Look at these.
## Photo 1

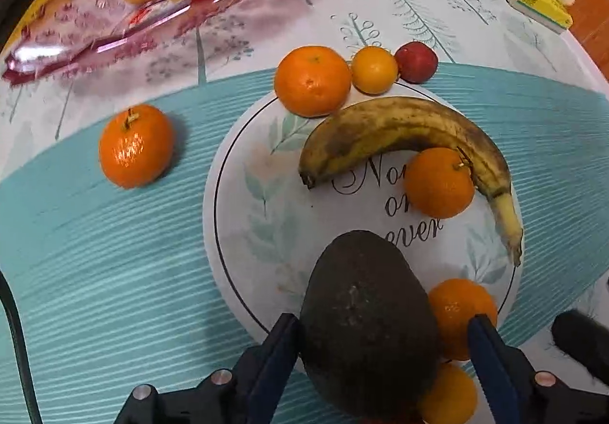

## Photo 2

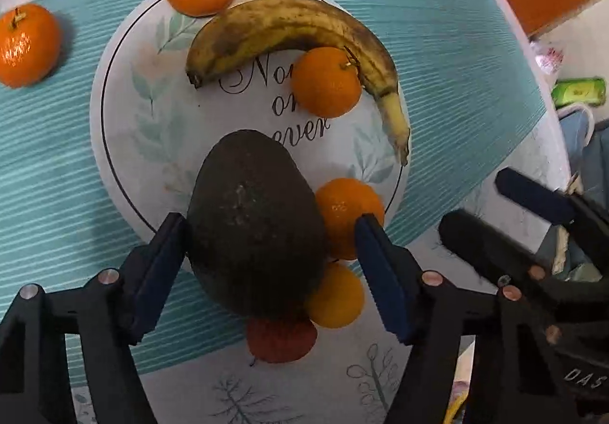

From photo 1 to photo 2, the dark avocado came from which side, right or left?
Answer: right
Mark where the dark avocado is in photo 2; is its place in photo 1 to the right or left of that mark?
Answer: right
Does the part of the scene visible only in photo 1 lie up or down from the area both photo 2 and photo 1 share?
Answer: up
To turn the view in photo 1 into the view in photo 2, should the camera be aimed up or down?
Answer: down
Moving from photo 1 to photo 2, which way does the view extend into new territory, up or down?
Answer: down
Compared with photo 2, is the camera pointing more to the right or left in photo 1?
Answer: left
